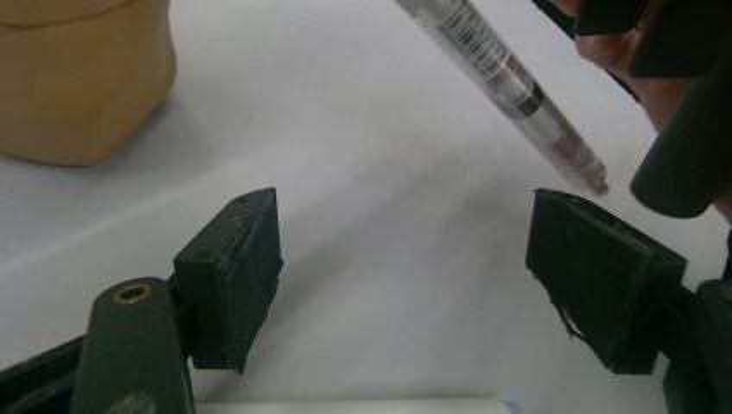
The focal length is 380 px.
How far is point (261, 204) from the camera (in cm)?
8.8
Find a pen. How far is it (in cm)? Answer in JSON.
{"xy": [451, 21], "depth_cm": 8.1}
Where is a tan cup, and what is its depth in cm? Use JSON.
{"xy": [87, 56], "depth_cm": 9.5}
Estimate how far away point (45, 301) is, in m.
0.108
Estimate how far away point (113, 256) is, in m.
0.120
